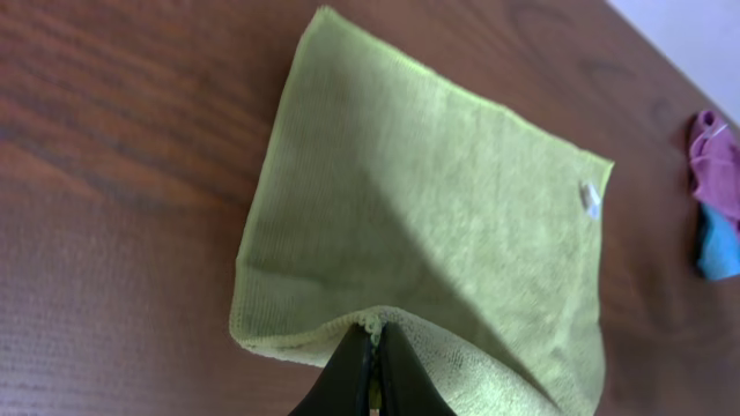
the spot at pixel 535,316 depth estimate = 0.28 metres
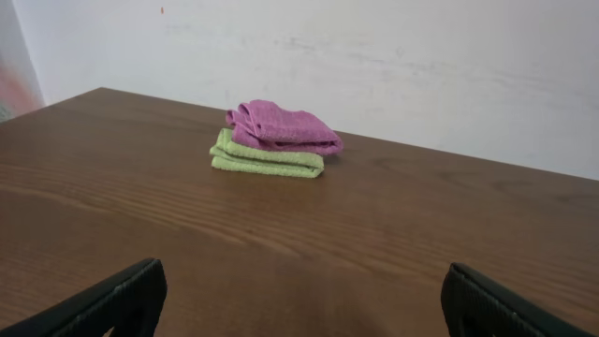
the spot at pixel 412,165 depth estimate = 0.54 metres
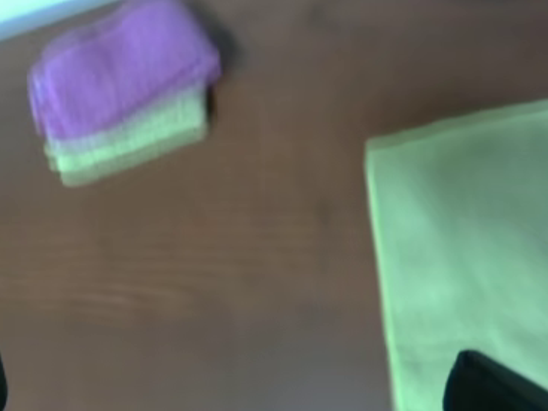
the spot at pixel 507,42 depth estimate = 0.37 metres
